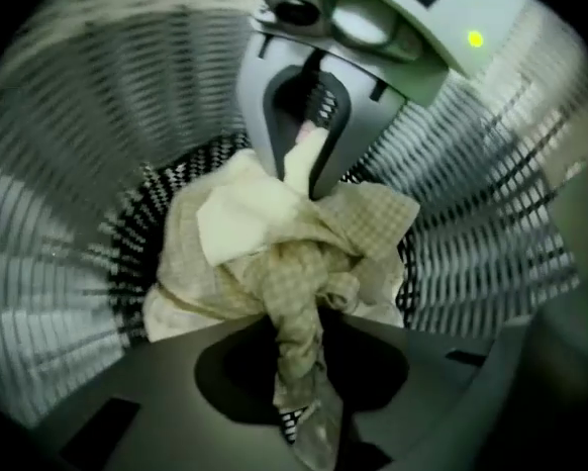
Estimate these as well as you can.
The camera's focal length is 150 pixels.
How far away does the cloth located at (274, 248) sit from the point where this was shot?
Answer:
10.3 cm
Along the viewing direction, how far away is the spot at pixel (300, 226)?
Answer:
10.7 cm
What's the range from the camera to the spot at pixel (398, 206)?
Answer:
10.9 cm
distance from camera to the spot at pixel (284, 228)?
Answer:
10.5 cm
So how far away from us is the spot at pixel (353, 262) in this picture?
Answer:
11.7 cm
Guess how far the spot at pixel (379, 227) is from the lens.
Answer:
11.2 cm
